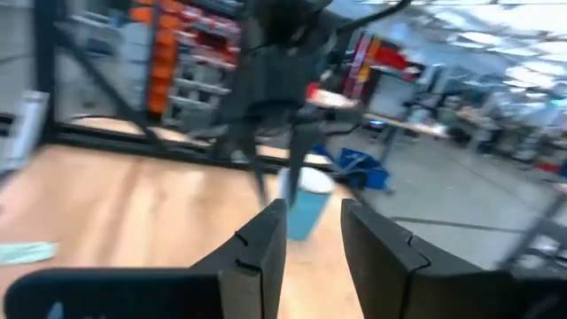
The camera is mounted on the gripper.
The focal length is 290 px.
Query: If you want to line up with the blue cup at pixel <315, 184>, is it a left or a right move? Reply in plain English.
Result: For alignment with the blue cup at pixel <315, 184>, the direction of travel is right.
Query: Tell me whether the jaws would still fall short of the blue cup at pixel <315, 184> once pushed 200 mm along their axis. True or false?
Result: True
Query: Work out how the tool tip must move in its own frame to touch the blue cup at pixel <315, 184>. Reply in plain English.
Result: The fingertips will meet the blue cup at pixel <315, 184> after a gripper-frame move of 44 mm right, 163 mm down and 368 mm forward.
